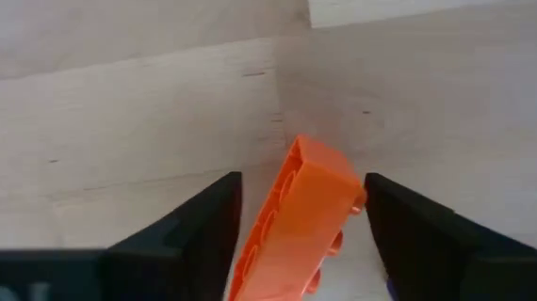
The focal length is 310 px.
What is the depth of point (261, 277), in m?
0.086
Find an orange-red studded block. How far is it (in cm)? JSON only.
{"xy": [317, 193], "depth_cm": 8.0}
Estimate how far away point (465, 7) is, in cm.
10.6
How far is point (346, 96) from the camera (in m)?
0.115
